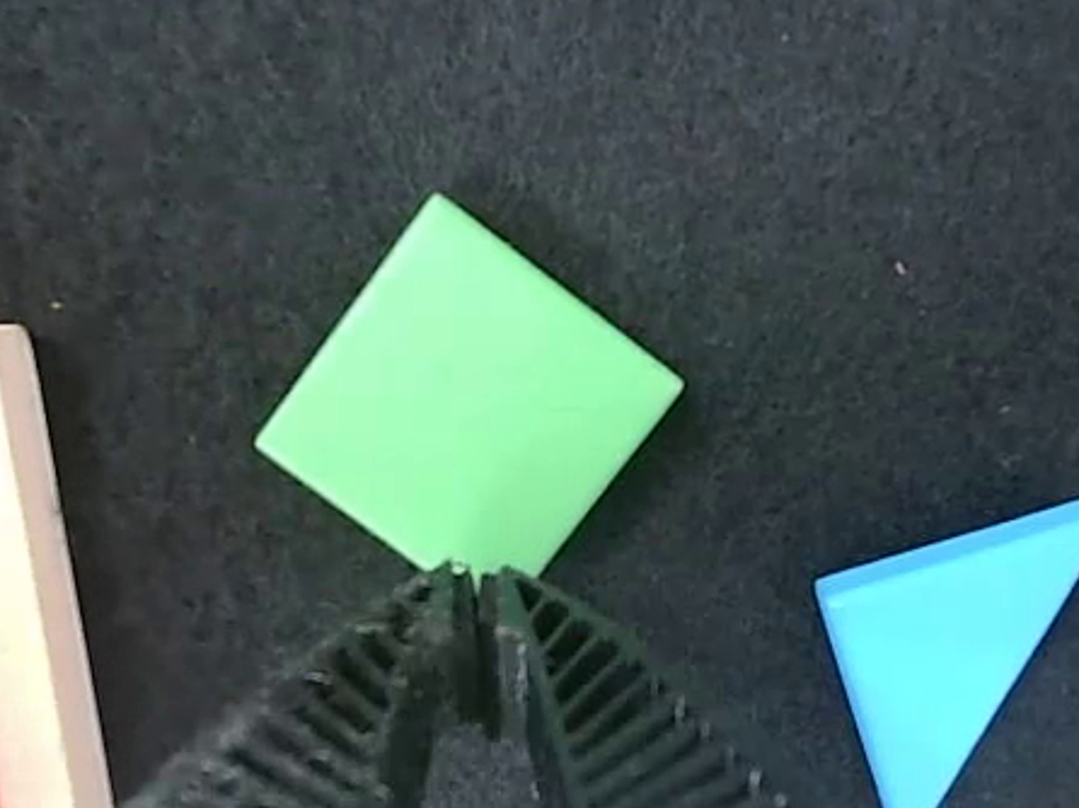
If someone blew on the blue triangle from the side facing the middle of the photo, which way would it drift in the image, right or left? right
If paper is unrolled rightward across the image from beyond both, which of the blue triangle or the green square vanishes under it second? the blue triangle
